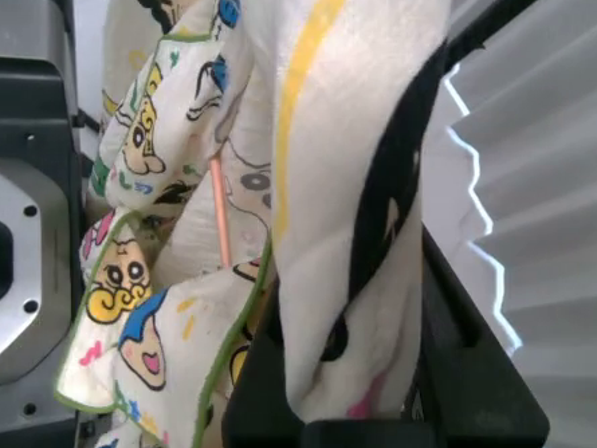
The direct distance between the surface at column 519, row 107 and the surface at column 35, row 63 works out to 1.3 meters.
The direct distance between the surface at column 478, row 130 and the surface at column 581, row 121 works out to 0.3 meters.
The distance between the lens and the surface at column 459, row 171 is 1.4 meters.
